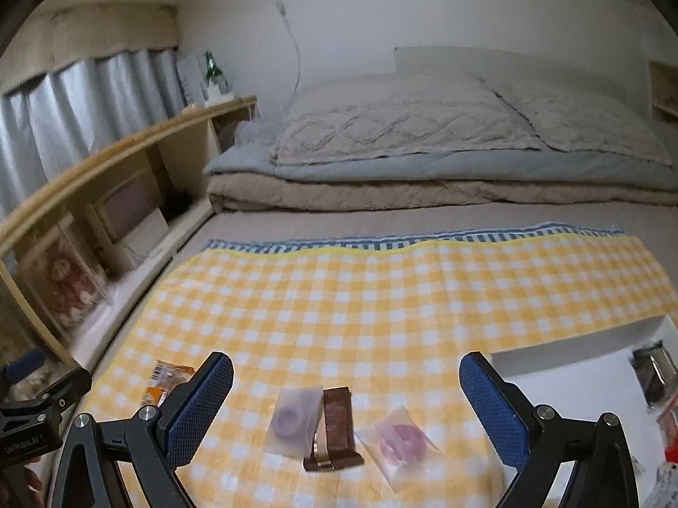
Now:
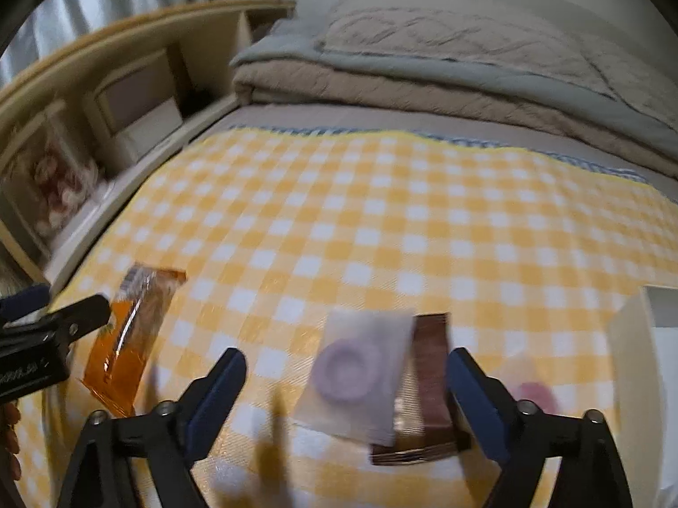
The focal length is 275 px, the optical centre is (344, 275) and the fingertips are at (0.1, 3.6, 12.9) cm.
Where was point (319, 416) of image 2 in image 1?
[275, 445]
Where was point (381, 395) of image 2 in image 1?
[305, 433]
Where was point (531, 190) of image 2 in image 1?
[429, 282]
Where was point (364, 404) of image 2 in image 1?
[298, 438]
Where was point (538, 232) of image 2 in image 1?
[426, 319]
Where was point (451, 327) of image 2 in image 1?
[354, 394]
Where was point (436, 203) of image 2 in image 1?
[354, 309]
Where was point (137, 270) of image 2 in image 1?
[162, 366]
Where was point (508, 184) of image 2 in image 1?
[411, 281]
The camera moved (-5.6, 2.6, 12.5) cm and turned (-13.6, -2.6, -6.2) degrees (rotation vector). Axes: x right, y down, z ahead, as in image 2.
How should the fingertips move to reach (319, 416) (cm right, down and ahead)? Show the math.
Same point in image 1: (275, 445)
Lens distortion: too large to triangulate
Estimated depth ≈ 12.8 cm
Right of the camera ≈ -1.3 cm
Down from the camera ≈ 7.3 cm
Offset = (right, down, depth) − fingertips = (-1.3, 7.3, 12.8) − (0.1, 3.6, 12.9) = (-1.4, 3.7, -0.1) cm
Between the fingers? no
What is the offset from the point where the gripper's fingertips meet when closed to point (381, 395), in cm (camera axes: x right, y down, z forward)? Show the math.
Same point in image 1: (305, 433)
Lens distortion: too large to triangulate
Estimated depth ≈ 12.6 cm
Right of the camera ≈ 1.8 cm
Down from the camera ≈ 6.0 cm
Offset = (right, down, depth) − fingertips = (1.8, 6.0, 12.6) − (0.1, 3.6, 12.9) = (1.7, 2.4, -0.3) cm
Between the fingers? no
